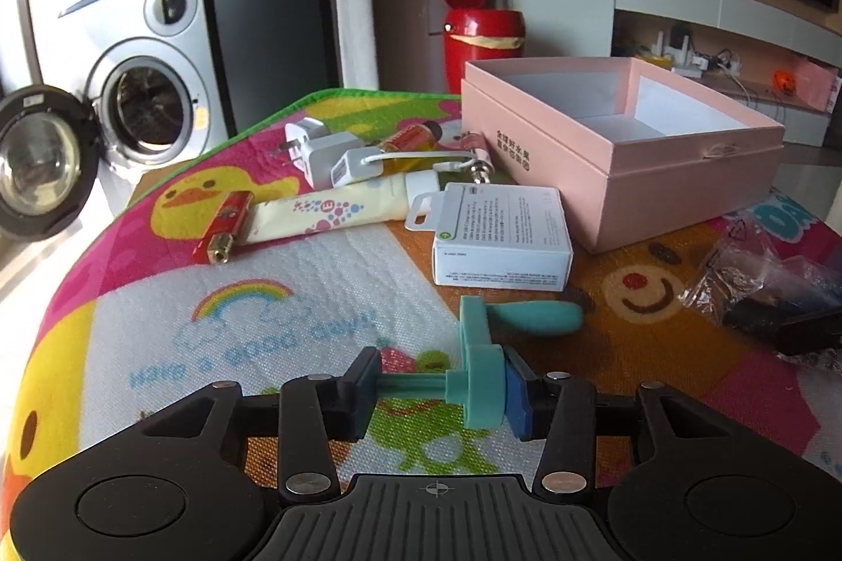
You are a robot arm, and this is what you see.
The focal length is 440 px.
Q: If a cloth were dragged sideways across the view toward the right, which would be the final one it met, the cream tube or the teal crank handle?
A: the teal crank handle
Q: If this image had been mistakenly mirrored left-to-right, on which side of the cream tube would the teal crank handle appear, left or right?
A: left
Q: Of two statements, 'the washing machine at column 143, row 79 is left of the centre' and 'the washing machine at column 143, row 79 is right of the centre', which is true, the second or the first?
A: the first
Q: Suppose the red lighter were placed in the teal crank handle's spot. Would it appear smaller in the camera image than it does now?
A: no
